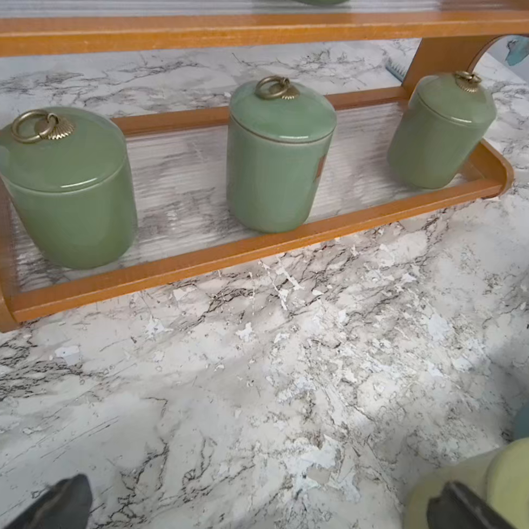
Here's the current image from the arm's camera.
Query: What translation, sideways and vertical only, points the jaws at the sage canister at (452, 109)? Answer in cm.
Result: 17.0 cm to the right and 7.4 cm up
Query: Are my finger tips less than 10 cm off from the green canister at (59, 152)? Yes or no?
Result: no
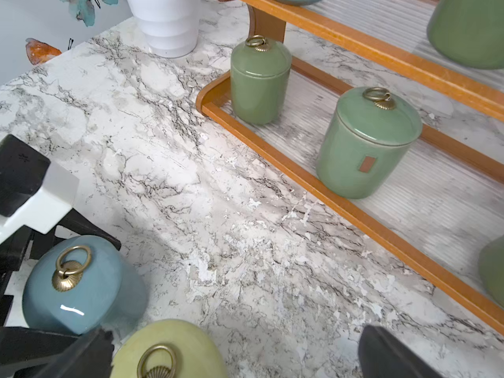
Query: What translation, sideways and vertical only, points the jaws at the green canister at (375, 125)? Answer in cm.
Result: 13.1 cm to the right and 3.2 cm up
